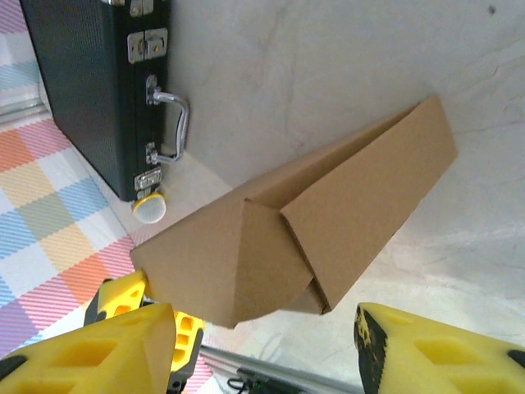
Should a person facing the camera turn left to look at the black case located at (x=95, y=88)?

no

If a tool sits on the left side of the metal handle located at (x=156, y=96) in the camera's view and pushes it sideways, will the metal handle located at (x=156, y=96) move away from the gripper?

no

